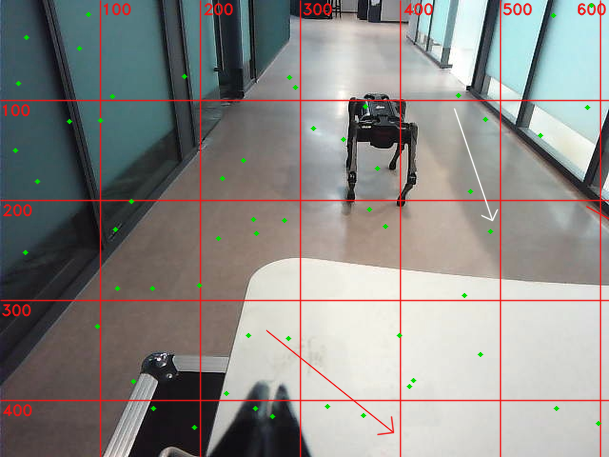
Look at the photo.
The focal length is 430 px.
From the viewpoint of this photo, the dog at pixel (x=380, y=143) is 2.15 m away.
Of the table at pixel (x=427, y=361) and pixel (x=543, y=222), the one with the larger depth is pixel (x=543, y=222).
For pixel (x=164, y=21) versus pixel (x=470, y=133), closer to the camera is pixel (x=164, y=21).
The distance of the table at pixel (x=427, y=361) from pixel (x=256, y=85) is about 4.68 m.
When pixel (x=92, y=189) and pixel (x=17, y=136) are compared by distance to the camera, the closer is pixel (x=17, y=136).
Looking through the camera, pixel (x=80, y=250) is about 1.63 m away.
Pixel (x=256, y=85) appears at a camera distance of 4.65 m.
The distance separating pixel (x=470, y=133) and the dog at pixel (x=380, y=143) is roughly 1.58 m.
